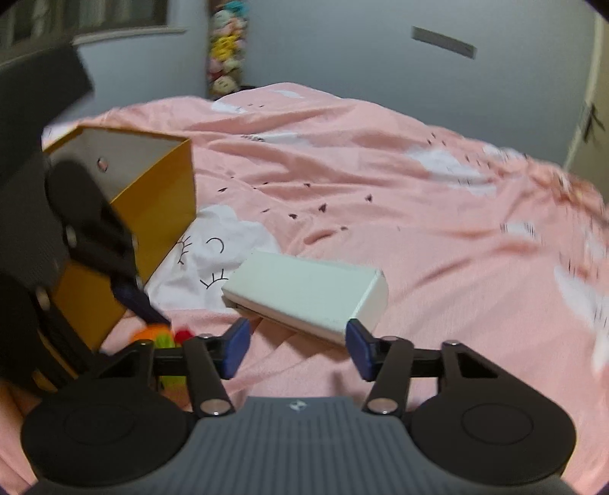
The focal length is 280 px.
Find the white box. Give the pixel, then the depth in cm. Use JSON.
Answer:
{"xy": [308, 293], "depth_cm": 20.4}

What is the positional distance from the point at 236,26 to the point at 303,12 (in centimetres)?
49.9

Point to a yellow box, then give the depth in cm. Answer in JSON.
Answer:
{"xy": [152, 213], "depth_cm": 26.8}

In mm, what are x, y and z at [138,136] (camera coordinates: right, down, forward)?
(-208, -155, 305)

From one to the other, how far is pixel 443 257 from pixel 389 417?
22.1 cm

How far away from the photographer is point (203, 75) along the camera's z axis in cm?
183.6

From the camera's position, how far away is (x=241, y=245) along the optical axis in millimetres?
331

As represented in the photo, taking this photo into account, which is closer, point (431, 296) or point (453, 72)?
point (431, 296)

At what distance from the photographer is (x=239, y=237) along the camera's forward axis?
0.335m

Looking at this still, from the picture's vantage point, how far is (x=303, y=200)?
42.6 centimetres

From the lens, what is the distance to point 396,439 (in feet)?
0.149

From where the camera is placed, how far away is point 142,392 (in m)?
0.056

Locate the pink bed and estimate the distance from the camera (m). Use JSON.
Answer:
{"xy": [419, 236], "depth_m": 0.284}

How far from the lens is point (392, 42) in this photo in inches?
54.08

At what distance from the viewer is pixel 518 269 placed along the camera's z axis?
18.9 cm

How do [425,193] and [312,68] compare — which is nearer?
[425,193]

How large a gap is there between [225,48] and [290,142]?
180.2cm

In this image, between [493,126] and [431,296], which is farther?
[493,126]

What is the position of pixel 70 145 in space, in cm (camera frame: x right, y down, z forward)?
(-33.9, -16.5, 29.9)

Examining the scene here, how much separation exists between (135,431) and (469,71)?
2.025m
